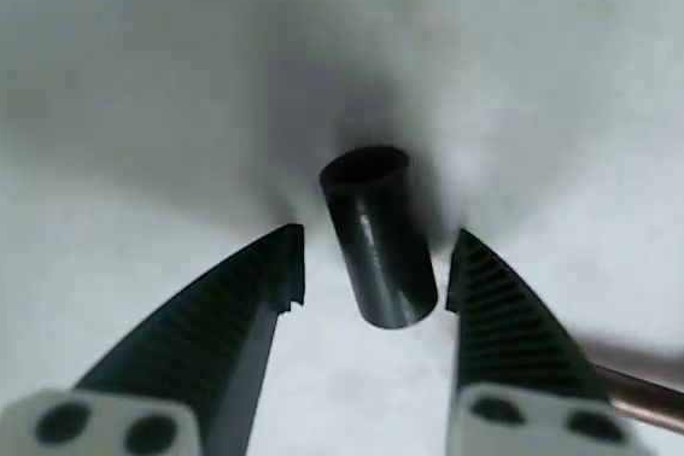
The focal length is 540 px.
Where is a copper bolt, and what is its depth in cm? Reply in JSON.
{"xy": [652, 403], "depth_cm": 13.0}
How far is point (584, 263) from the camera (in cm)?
13.0
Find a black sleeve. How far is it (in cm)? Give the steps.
Position in the image: (379, 235)
Edges: (359, 149), (399, 328)
Apparent size = √((399 − 359)² + (328 − 149)²) = 183 px
Physical size ≈ 3.9 cm
Depth = focal length × physical size ÷ apparent size = 540 × 3.9 ÷ 183 = 11.5 cm
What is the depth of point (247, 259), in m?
0.11
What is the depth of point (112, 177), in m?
0.12
